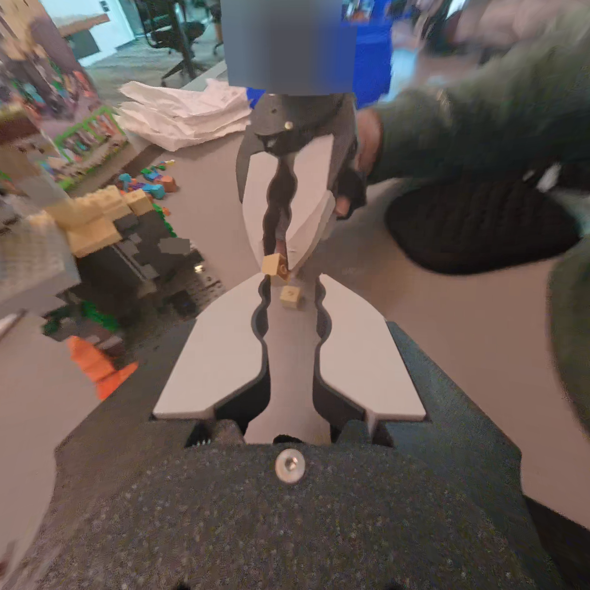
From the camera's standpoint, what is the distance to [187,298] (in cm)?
23.1

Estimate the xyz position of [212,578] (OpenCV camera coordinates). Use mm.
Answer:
(-12, 42, 36)

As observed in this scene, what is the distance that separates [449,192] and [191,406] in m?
0.342

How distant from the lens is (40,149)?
15.8 centimetres

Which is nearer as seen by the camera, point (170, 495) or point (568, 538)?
point (170, 495)

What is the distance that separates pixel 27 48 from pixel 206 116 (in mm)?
233

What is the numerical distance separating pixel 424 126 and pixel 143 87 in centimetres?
50.8

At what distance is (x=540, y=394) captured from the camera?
0.180m

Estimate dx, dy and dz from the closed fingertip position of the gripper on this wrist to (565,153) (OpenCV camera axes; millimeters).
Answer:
(304, -148, 133)

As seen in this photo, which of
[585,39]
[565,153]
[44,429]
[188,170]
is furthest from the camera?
[188,170]

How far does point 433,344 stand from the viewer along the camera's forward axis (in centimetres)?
20.8

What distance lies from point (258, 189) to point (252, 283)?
0.097 m

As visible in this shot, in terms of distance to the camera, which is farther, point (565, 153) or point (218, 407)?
point (565, 153)

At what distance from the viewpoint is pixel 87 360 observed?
0.196 m

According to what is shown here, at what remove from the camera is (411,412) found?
0.208ft

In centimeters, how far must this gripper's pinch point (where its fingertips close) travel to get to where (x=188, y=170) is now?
37.0

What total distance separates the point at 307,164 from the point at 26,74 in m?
0.463

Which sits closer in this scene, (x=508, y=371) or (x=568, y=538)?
(x=568, y=538)

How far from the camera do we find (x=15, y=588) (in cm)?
3.8

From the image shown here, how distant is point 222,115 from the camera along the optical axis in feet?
1.549

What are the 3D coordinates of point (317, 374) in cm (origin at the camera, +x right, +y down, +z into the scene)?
(0.7, 2.3, 7.3)

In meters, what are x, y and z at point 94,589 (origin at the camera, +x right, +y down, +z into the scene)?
(-0.029, 0.042, 0.035)

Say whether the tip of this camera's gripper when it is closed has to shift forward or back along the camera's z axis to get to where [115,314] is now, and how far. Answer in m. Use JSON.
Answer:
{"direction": "forward", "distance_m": 0.088}

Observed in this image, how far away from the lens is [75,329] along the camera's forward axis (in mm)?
163

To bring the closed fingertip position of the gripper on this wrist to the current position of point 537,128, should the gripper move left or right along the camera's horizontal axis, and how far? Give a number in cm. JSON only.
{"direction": "right", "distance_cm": 25.7}

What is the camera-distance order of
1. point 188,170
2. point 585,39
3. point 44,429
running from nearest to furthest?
point 44,429 → point 585,39 → point 188,170

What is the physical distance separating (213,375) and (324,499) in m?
0.042
